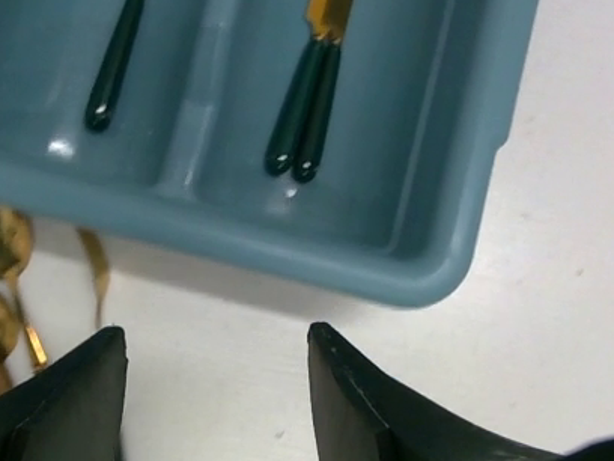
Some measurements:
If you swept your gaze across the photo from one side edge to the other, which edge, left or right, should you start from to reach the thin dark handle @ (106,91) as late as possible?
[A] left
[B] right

B

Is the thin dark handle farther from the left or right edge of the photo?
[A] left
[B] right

B

